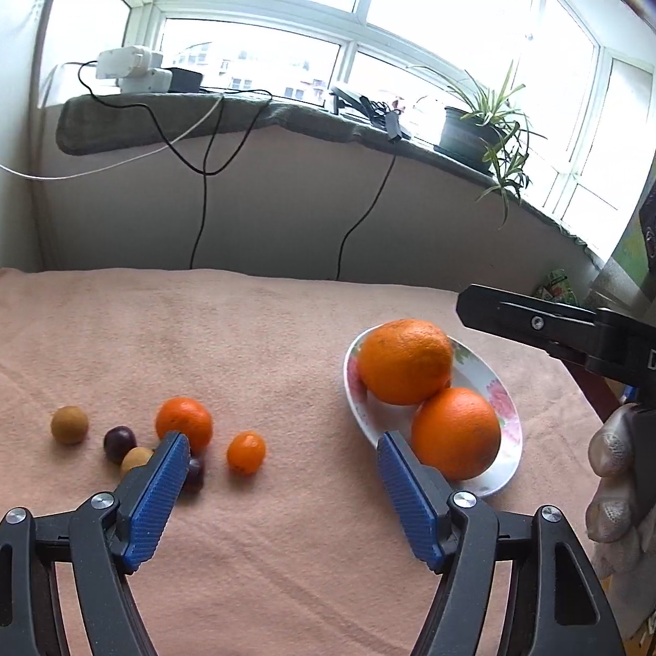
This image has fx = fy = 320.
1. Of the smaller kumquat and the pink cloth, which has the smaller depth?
The closer one is the smaller kumquat.
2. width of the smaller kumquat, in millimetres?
Somewhere near 25 millimetres.
